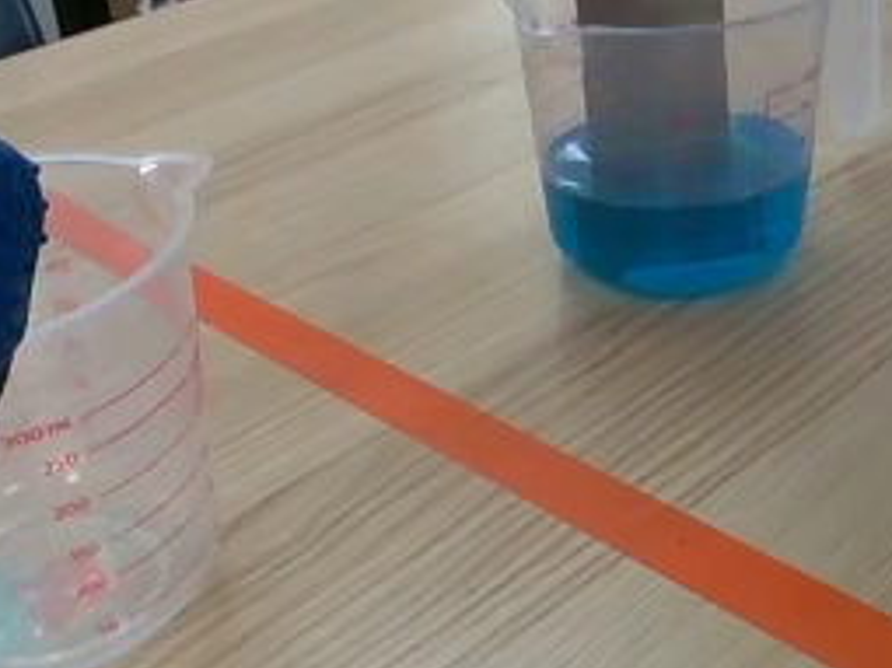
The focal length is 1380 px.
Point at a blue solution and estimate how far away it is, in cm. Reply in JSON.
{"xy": [662, 218], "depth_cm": 39.0}
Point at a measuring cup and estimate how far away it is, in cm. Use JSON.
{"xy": [669, 131], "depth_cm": 37.6}
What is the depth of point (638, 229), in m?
0.393
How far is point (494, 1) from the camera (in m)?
0.694
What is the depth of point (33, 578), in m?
0.267
